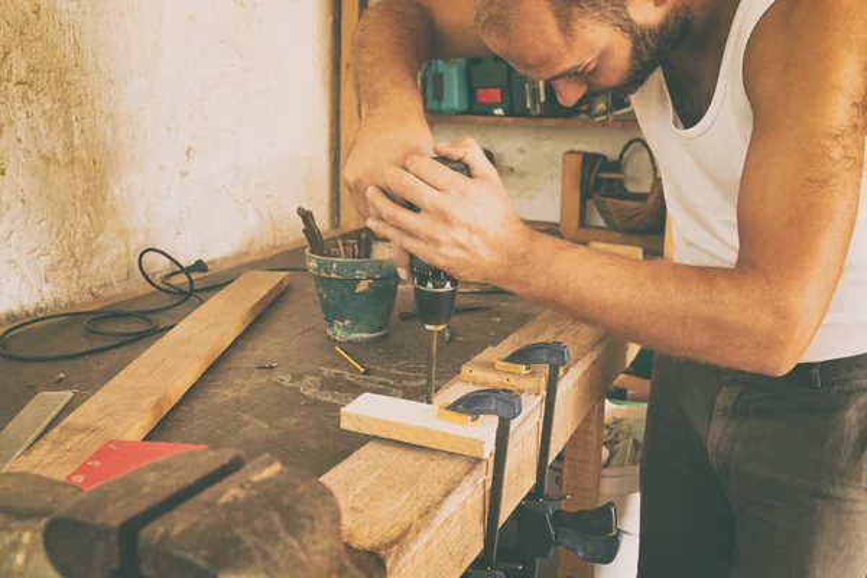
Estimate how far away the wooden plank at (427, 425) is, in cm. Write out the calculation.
Opposite edges: (341, 408), (493, 441)
Actual size parallel to the image plane ≈ 18.2 cm
Size in pixels = √((493 - 341)² + (441 - 408)²) = 156 px
Focal length ≈ 750 px
Depth = focal length · actual size / size in pixels = 750 · 18.2 / 156 = 87.5 cm
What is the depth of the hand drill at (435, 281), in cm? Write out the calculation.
Opposite edges: (454, 158), (427, 402)
Actual size parallel to the image plane ≈ 34.8 cm
Size in pixels = √((454 - 427)² + (402 - 158)²) = 245 px
Depth = focal length · actual size / size in pixels = 750 · 34.8 / 245 = 106.5 cm
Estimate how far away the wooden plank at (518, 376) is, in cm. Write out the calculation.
Opposite edges: (458, 377), (601, 334)
Actual size parallel to the image plane ≈ 23.9 cm
Size in pixels = √((601 - 458)² + (377 - 334)²) = 149 px
Depth = focal length · actual size / size in pixels = 750 · 23.9 / 149 = 120.3 cm
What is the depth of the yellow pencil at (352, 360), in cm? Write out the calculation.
Opposite edges: (333, 346), (368, 374)
Actual size parallel to the image plane ≈ 7.6 cm
Size in pixels = √((368 - 333)² + (374 - 346)²) = 45 px
Depth = focal length · actual size / size in pixels = 750 · 7.6 / 45 = 126.7 cm
